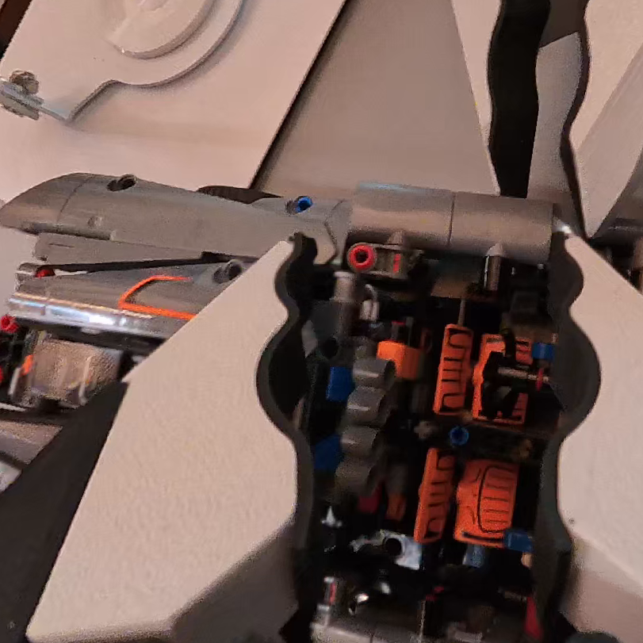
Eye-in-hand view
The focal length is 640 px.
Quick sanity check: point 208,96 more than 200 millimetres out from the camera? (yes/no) yes
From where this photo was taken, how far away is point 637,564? 62 millimetres
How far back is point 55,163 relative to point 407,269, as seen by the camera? 158 millimetres
